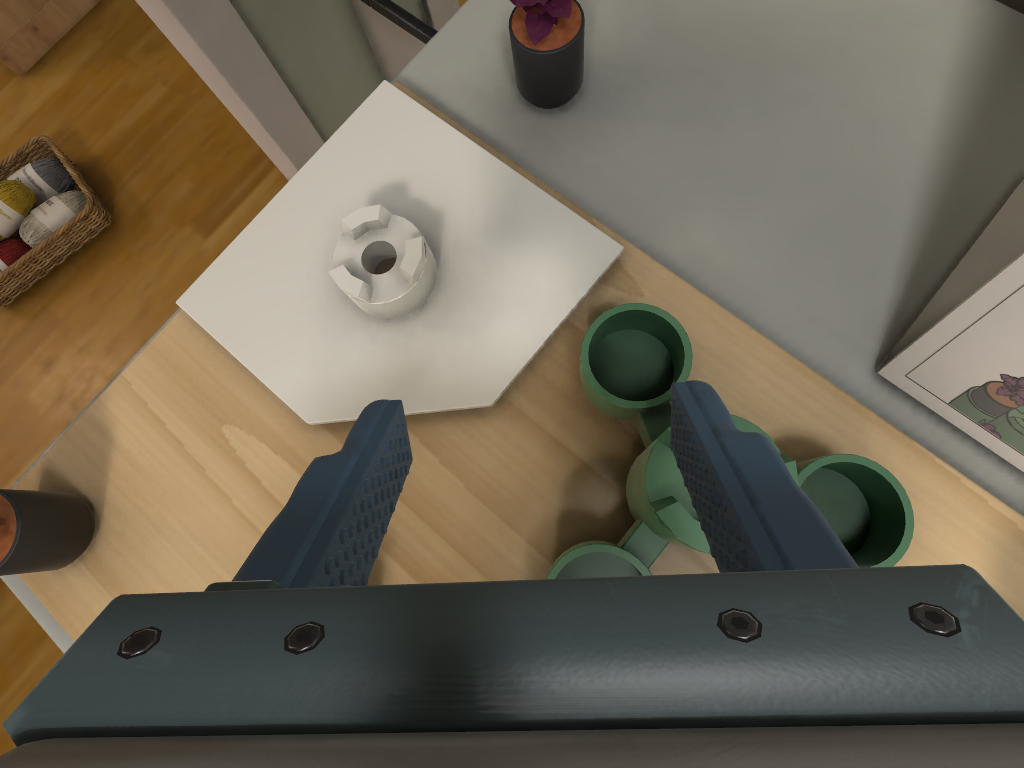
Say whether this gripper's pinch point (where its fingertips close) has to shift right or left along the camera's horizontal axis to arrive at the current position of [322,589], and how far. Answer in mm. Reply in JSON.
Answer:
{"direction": "left", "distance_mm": 32}

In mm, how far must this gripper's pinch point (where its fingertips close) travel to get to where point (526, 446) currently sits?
132

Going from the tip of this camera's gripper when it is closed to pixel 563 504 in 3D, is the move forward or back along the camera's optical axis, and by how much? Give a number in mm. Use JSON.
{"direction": "forward", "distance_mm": 122}

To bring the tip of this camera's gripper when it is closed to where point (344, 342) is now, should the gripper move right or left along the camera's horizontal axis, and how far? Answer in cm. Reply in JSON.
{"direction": "left", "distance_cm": 9.4}

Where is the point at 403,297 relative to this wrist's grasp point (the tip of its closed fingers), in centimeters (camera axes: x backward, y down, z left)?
(-12.2, -5.3, 5.9)

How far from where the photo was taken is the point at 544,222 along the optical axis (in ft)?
1.009

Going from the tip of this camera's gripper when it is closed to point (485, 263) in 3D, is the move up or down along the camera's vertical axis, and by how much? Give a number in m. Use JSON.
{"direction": "up", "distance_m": 0.073}

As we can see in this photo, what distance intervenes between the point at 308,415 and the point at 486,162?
164 millimetres

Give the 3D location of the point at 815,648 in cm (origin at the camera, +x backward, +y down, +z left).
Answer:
(-6.2, 2.8, -3.2)

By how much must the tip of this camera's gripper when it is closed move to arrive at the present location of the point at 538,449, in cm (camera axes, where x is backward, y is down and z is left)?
(-12.9, 2.2, -0.6)

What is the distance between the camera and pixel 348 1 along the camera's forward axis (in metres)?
0.931

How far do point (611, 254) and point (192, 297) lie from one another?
22.6 centimetres

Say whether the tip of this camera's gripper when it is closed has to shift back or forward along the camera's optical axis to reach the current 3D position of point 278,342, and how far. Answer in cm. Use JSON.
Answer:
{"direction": "forward", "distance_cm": 14.5}

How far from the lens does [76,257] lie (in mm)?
1276

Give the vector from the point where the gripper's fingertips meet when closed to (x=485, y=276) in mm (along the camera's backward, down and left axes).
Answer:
(-141, -66, 21)

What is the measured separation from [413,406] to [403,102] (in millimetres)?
175

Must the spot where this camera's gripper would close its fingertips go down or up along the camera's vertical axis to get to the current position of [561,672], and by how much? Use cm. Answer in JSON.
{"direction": "down", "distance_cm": 2.0}

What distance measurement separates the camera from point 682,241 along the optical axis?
318 mm

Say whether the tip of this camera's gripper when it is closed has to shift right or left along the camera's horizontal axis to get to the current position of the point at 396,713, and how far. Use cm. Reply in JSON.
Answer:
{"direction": "left", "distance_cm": 1.9}

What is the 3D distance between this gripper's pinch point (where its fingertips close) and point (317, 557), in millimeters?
75
